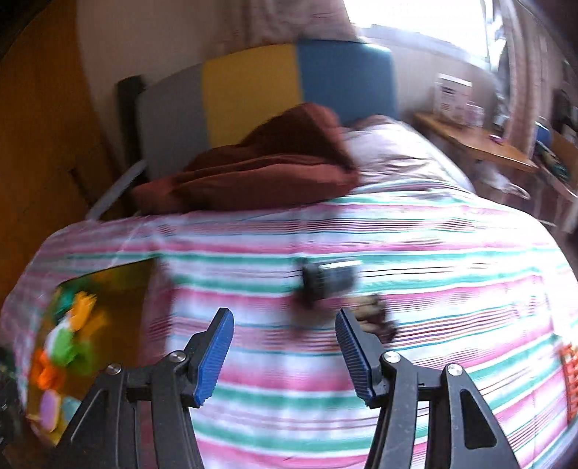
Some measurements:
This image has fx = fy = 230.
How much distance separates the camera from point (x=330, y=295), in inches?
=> I'd say 9.1 in.
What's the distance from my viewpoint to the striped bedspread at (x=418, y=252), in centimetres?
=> Somewhere near 28.8 cm.
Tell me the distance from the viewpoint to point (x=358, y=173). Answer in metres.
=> The depth is 0.336 m.
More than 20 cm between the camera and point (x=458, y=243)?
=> Yes
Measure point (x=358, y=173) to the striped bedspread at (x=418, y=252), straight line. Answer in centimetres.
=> Roughly 15.1 cm.
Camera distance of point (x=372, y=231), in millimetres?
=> 328 mm, roughly.
